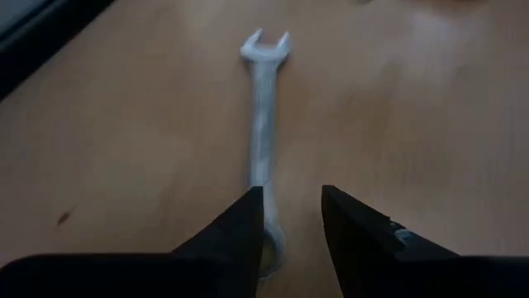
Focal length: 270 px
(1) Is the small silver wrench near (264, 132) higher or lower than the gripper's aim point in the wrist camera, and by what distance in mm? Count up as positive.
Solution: +18
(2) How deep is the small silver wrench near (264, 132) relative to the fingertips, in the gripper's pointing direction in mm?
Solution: 34
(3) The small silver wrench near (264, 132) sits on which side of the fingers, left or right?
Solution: left
